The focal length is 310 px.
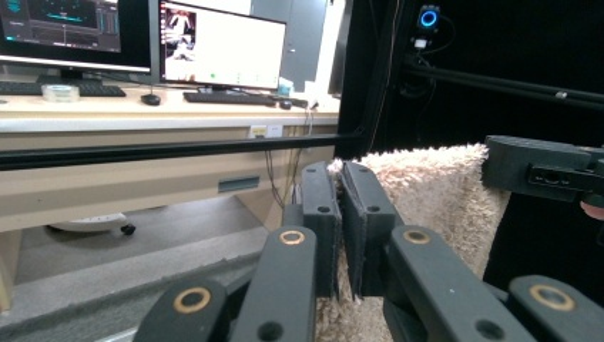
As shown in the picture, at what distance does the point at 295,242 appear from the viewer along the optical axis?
6.9cm

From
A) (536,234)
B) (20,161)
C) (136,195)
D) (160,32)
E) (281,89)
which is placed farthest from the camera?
(281,89)

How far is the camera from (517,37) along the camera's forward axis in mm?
1003

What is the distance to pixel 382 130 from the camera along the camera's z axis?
4.430 ft

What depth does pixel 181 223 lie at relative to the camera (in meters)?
1.75

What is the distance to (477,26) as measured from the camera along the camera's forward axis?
1100 mm

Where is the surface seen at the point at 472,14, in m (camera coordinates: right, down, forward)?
(0.616, -0.568, 1.114)

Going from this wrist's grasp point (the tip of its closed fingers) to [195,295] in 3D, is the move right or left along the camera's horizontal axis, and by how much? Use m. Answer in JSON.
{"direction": "left", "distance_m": 0.029}

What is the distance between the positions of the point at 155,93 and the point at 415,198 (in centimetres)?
147.4

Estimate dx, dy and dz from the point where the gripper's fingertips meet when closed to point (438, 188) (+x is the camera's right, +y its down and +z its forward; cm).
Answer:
(6.1, 0.2, 4.7)

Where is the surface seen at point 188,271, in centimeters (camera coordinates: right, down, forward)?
(-52.3, 46.0, 141.6)

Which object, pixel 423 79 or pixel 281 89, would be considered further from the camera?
pixel 281 89

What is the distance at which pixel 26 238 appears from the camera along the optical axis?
4.778 ft

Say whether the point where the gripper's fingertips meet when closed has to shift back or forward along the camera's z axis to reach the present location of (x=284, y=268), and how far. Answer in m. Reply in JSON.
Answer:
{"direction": "back", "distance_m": 0.053}

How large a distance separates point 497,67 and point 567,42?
191mm

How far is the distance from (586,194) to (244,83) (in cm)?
161.8

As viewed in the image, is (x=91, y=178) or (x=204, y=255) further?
(x=204, y=255)

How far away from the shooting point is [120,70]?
1353 millimetres

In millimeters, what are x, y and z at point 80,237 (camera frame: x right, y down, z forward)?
(-1098, 327, 1516)

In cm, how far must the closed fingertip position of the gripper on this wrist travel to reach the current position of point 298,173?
155.2

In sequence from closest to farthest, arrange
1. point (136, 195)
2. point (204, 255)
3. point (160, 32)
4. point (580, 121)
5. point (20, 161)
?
point (20, 161), point (580, 121), point (136, 195), point (160, 32), point (204, 255)

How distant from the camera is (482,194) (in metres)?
0.17

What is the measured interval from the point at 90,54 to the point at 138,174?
0.55 metres

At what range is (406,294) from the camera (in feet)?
0.22

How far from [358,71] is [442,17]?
0.37 m

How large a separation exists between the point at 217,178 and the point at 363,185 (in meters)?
1.39
